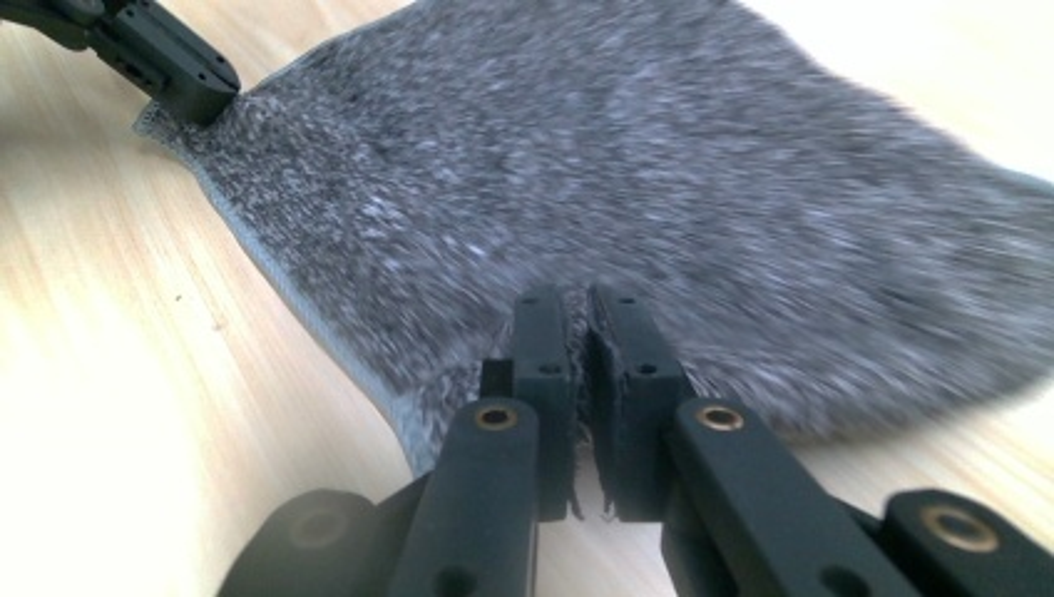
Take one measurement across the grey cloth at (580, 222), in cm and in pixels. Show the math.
True span ≈ 29.2 cm
Edges: (250, 251), (1043, 183)
Span in the image = √((1043 − 250)² + (251 − 183)²) = 796 px
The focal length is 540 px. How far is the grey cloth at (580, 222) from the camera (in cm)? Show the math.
Depth = focal length × true span / span in the image = 540 × 29.2 / 796 = 19.8 cm
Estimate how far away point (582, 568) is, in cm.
14.7
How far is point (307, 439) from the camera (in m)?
0.16
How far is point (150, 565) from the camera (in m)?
0.15
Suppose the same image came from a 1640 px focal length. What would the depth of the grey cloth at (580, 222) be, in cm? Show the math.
Depth = focal length × true span / span in the image = 1640 × 29.2 / 796 = 60.2 cm
